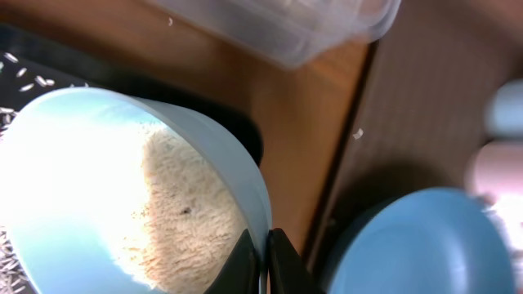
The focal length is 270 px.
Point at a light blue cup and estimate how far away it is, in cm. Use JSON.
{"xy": [503, 117], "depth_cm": 28.8}
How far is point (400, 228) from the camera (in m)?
0.255
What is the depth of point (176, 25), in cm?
20.6
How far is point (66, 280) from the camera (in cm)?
12.0
